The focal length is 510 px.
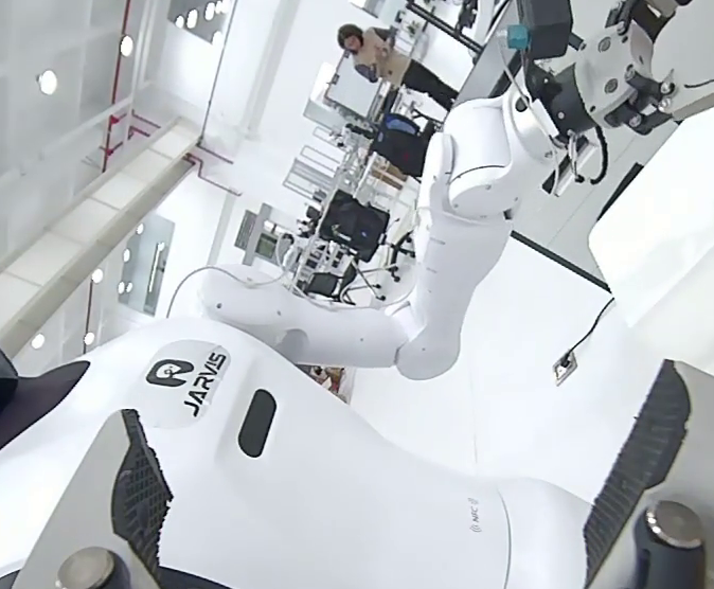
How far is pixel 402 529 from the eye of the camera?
0.414 meters

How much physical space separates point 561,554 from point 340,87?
170.47 inches

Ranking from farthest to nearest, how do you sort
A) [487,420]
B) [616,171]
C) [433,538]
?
[487,420] > [616,171] > [433,538]

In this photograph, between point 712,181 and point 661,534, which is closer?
point 661,534

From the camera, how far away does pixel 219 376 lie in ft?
1.355

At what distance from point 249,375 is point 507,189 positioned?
1.016 ft

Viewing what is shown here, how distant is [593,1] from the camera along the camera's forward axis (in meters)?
0.873

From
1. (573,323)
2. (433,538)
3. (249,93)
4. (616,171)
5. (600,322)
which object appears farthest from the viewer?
(249,93)

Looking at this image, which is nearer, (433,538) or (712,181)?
(433,538)

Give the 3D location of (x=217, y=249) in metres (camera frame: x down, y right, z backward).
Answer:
(-0.415, -1.450, -5.479)

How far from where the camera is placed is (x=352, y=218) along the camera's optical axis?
3779mm

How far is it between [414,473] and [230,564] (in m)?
0.190

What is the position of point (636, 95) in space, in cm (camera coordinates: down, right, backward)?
(-16.2, 22.4, -41.8)

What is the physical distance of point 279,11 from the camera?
473.4cm

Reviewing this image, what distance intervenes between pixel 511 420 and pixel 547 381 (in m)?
0.268

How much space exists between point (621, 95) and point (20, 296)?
468.4 cm

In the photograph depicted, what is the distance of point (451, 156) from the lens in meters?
0.552

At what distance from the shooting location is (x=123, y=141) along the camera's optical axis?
207.43 inches

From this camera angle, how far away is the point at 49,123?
15.126ft

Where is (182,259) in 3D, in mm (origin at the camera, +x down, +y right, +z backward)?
(-323, -1825, -5561)

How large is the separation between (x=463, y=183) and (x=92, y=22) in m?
5.191

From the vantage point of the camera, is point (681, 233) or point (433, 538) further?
point (681, 233)

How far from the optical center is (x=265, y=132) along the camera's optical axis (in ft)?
16.686
